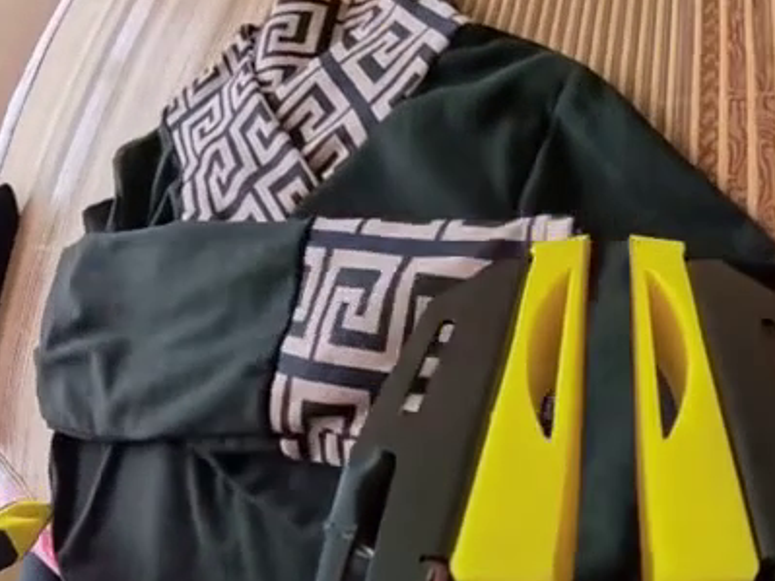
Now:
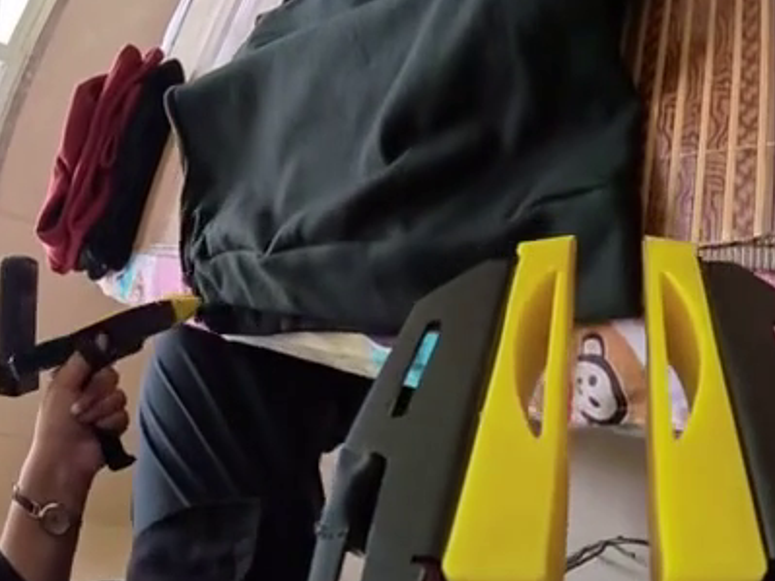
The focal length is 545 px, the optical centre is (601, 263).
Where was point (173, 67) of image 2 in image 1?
[4, 194]
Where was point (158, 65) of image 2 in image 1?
out of view
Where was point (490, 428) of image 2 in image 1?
moved
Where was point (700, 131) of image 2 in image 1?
out of view
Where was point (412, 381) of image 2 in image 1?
on the gripper
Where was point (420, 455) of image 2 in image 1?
on the gripper
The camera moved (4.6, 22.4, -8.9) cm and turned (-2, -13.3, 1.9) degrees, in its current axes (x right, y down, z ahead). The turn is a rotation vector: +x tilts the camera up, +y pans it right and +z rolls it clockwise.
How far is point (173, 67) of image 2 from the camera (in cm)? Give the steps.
Same point in image 1: (4, 194)
Lens distortion: too large to triangulate
Depth by eye ≈ 65.8 cm
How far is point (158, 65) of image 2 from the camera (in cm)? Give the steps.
Same point in image 1: out of view, so can't triangulate
Depth by eye ≈ 64.5 cm
